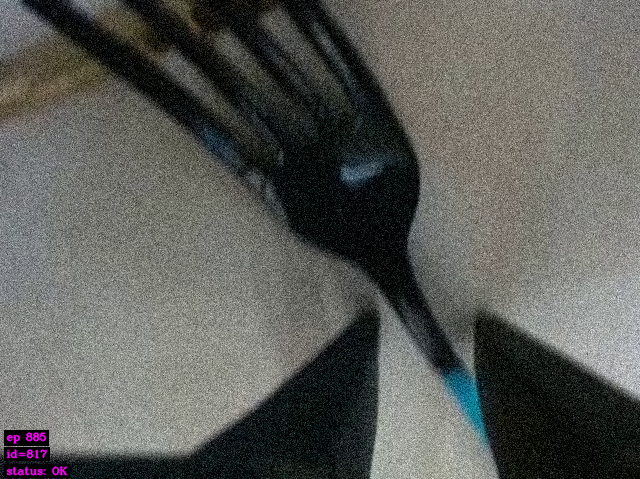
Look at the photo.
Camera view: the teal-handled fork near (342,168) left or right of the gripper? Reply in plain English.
Aligning the TCP with the teal-handled fork near (342,168) requires a shift to the left.
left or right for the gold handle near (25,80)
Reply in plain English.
To reach the gold handle near (25,80), the hand has to go left.
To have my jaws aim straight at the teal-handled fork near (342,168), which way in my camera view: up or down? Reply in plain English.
To line up on the teal-handled fork near (342,168), the camera view shows the gripper should go up.
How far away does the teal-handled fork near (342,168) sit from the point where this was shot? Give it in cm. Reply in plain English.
Relative to the camera, the teal-handled fork near (342,168) sits at a depth of 8.2 cm.
